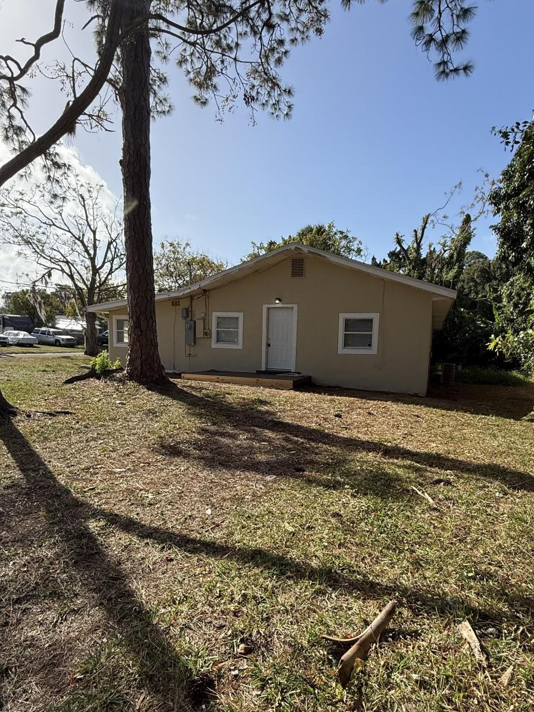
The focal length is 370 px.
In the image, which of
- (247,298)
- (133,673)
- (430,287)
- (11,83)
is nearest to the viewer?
(133,673)

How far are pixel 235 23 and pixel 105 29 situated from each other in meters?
2.02

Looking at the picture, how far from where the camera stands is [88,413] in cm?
557

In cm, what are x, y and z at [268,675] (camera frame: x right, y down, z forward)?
(1, 130, 139)

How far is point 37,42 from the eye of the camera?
20.0ft

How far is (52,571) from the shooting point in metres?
2.03

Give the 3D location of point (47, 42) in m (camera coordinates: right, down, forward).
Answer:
(-3.30, -4.67, 6.12)

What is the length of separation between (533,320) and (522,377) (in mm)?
15151

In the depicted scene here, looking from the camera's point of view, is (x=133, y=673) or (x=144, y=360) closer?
(x=133, y=673)

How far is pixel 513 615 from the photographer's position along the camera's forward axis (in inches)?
67.4

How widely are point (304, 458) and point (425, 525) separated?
1.71m

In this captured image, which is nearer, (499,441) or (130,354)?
(499,441)

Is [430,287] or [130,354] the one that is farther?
[430,287]

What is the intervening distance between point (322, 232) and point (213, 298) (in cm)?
1838

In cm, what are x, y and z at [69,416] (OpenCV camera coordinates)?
(-287, 91, 538)

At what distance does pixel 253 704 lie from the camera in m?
1.27

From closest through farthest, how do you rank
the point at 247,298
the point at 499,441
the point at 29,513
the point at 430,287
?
the point at 29,513 < the point at 499,441 < the point at 430,287 < the point at 247,298

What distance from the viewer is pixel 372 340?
10.2 meters

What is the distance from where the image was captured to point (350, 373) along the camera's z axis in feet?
34.3

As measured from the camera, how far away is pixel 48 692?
1.30 meters

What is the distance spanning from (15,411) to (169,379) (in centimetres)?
314

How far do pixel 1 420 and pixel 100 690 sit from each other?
467 centimetres

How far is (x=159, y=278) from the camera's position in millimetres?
29609
